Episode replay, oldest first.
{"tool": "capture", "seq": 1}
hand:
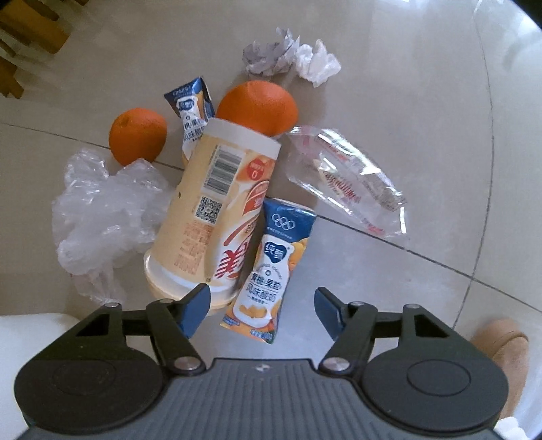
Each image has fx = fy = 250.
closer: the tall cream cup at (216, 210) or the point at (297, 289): the tall cream cup at (216, 210)
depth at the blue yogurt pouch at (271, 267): 6.9 in
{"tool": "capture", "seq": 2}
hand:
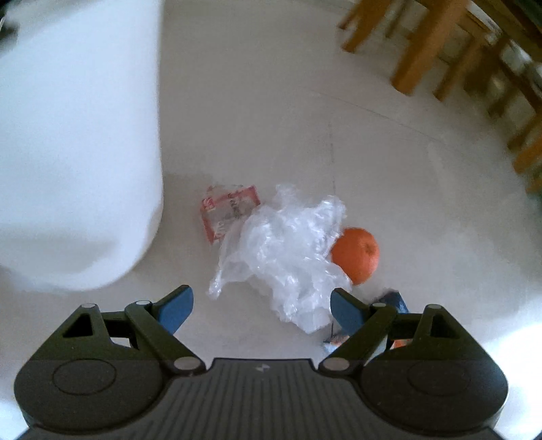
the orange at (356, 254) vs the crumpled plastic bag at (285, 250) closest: the crumpled plastic bag
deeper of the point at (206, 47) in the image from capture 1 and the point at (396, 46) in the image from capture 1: the point at (206, 47) in the image from capture 1
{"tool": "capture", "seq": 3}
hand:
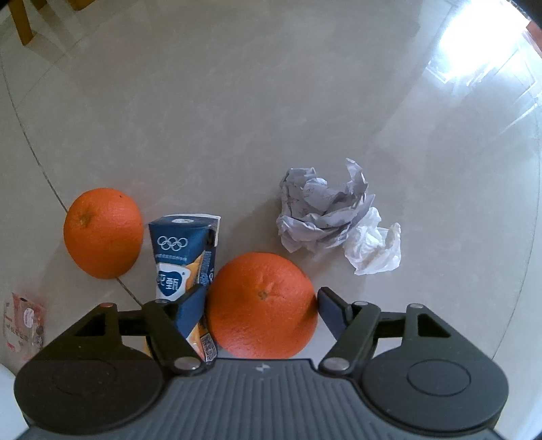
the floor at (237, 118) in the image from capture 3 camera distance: 8.0 in
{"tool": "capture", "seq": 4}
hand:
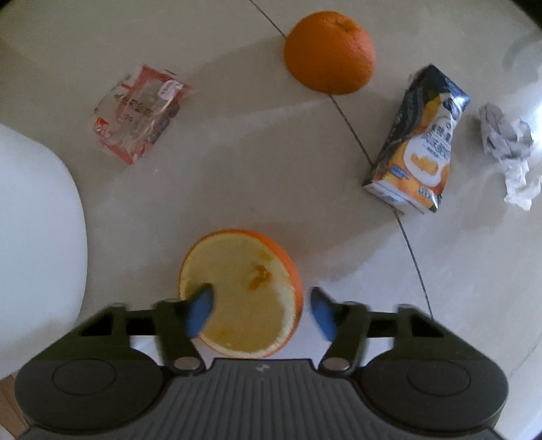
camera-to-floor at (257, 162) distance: 6.7 in
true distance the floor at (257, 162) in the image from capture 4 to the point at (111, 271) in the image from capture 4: 5.6 in
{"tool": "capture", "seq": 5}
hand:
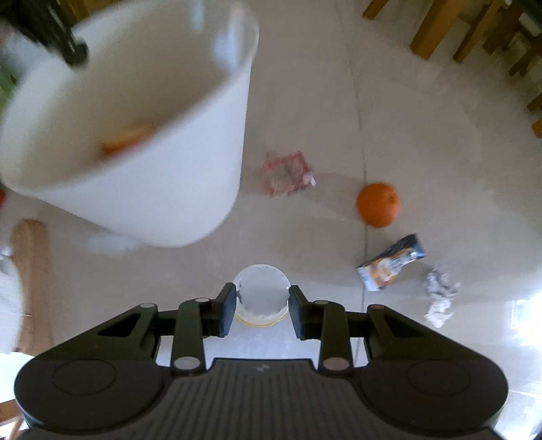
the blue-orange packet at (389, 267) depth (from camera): 13.0 in
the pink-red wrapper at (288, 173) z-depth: 15.8 in
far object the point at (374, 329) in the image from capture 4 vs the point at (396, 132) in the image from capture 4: the point at (396, 132) in the image from capture 4
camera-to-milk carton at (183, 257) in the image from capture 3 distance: 4.9 in
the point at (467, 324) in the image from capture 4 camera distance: 6.5 in
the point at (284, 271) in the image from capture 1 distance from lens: 7.0 in
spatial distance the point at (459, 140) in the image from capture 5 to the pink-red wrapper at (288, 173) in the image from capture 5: 18.8 in
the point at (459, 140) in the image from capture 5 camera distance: 18.2 in
